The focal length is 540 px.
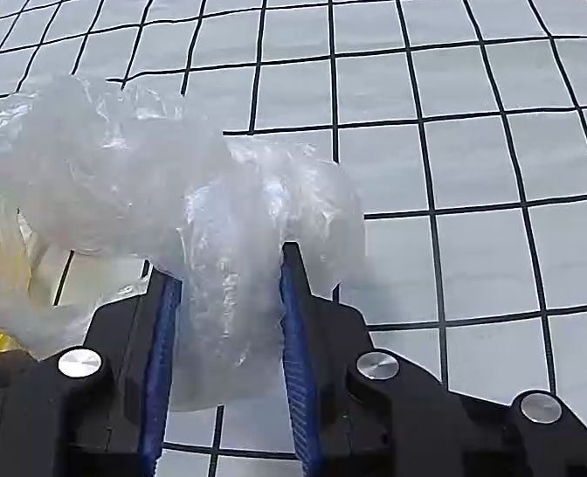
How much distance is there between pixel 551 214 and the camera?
0.663ft

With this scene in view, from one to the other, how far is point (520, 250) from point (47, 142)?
17.0cm

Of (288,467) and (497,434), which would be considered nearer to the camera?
(497,434)

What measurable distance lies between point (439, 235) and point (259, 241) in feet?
0.36

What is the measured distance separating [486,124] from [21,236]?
195 mm

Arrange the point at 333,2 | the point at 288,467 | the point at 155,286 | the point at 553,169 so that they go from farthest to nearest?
the point at 333,2, the point at 553,169, the point at 288,467, the point at 155,286

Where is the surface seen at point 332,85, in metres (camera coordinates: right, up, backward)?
(0.020, 0.074, -0.254)

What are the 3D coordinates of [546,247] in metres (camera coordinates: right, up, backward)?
(0.100, -0.007, -0.196)

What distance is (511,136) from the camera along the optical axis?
0.22 metres

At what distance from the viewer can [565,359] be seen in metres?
0.17

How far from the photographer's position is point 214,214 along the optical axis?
0.12m

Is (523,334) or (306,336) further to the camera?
(523,334)

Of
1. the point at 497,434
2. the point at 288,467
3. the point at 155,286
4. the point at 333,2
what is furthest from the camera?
the point at 333,2

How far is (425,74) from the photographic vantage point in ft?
0.81

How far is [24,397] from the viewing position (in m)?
0.07

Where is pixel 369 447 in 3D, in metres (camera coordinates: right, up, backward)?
(0.011, -0.030, -0.071)

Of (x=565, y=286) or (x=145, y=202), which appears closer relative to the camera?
(x=145, y=202)

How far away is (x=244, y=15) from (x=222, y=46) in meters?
0.03

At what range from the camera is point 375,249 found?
0.21 m

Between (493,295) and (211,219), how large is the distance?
123 mm

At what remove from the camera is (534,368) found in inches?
6.91

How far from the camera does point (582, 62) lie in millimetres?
235

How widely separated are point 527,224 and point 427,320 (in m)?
0.06
